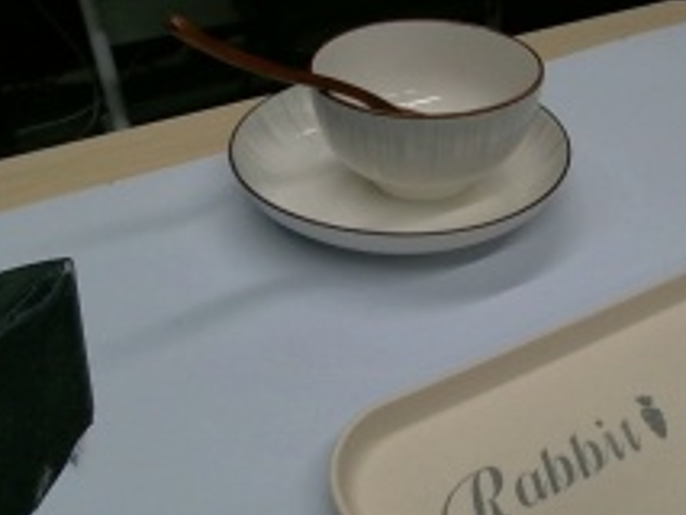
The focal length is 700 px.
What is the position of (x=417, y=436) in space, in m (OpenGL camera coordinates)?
(0.028, -0.066, -0.256)

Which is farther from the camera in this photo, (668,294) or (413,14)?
(413,14)

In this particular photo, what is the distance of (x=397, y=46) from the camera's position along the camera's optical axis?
1.276 ft

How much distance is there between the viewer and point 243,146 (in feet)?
1.261

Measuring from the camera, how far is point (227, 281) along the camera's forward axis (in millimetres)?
335

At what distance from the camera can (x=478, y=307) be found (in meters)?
0.314

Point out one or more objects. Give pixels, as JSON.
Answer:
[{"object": "bowl", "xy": [429, 104]}]

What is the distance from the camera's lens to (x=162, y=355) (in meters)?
0.298

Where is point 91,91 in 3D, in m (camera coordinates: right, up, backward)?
(-0.673, 0.445, -1.930)

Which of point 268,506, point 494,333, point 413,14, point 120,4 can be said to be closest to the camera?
point 268,506

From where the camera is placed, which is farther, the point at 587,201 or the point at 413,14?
the point at 413,14

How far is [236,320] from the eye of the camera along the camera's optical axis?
313 mm

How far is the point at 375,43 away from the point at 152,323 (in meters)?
0.192

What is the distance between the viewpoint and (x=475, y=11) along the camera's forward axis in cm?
126.7

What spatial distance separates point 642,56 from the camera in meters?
0.524

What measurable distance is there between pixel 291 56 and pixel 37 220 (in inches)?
35.60

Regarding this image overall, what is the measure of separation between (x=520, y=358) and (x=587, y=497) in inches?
2.40

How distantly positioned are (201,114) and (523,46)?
25.7cm
